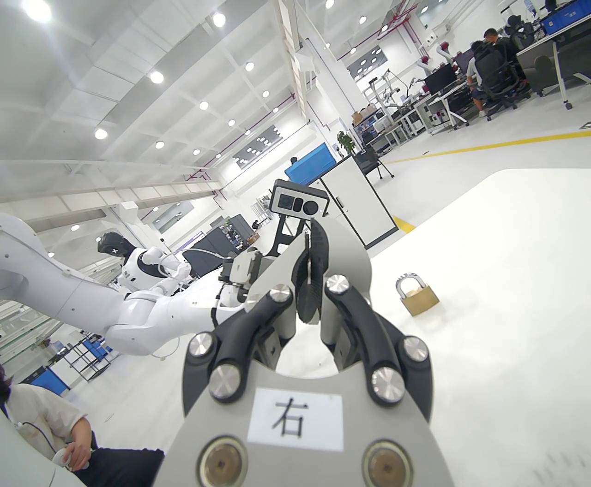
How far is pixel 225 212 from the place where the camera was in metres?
7.026

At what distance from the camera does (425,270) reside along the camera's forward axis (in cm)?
37.6

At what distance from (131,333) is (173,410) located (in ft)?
7.742

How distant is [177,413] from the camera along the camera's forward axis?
190.2cm

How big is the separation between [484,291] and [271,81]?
669.1 centimetres

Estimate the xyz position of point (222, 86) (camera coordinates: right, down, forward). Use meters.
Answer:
(-1.802, -3.359, 4.961)

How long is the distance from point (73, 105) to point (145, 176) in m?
2.689

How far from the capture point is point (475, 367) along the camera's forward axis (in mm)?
210

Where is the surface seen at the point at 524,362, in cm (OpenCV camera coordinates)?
(20.0, 11.7, 18.5)

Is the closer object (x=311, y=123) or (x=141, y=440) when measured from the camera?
(x=141, y=440)

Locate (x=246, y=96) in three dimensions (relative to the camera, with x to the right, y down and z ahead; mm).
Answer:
(-1387, -3493, 5572)

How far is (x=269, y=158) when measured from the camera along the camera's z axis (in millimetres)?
6554

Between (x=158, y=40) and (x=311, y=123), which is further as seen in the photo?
(x=311, y=123)

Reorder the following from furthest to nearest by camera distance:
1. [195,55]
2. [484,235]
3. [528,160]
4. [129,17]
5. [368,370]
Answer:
1. [195,55]
2. [129,17]
3. [528,160]
4. [484,235]
5. [368,370]

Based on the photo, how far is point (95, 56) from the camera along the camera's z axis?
8.805 feet

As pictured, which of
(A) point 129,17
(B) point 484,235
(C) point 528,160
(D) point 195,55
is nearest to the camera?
(B) point 484,235

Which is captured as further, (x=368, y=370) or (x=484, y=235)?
(x=484, y=235)

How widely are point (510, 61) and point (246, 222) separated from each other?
6.666 meters

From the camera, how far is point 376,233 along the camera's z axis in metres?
2.126

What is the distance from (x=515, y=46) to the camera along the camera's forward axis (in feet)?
9.734

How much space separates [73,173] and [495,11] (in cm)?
927.3

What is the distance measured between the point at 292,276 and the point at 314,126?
23.459ft

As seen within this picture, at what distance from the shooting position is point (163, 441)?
5.368ft
